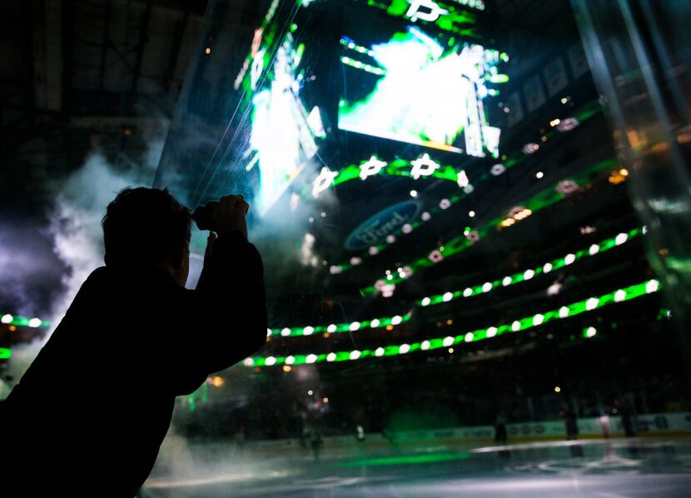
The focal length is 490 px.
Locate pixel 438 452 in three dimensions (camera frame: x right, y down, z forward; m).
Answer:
(2.49, 5.45, 13.00)

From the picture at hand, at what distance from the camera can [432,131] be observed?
4.26 m

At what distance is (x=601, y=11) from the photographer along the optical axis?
1725 mm

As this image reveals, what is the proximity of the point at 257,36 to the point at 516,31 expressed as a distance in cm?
510

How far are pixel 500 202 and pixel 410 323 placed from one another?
314 inches

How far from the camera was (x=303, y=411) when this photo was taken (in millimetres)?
4715

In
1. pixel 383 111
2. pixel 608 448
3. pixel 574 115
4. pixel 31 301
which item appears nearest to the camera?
pixel 383 111

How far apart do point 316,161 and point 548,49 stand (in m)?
7.86

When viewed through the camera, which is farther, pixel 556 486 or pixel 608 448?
pixel 608 448

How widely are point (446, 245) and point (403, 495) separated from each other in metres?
14.0

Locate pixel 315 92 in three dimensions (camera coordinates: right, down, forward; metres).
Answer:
(-0.15, -0.80, 2.47)

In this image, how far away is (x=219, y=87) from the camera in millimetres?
3215

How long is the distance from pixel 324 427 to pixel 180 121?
1359 centimetres

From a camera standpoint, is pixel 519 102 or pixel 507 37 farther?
pixel 519 102

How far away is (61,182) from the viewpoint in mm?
6133

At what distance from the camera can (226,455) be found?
3887 mm

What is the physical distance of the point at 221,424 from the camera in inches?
114

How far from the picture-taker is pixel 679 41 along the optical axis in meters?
1.47

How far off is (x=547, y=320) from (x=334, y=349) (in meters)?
17.8

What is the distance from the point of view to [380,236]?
648cm

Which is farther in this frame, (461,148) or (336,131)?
(461,148)

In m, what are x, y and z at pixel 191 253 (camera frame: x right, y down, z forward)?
(-0.90, 0.03, 2.83)

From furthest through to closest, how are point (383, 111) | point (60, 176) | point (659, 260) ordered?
point (60, 176)
point (383, 111)
point (659, 260)
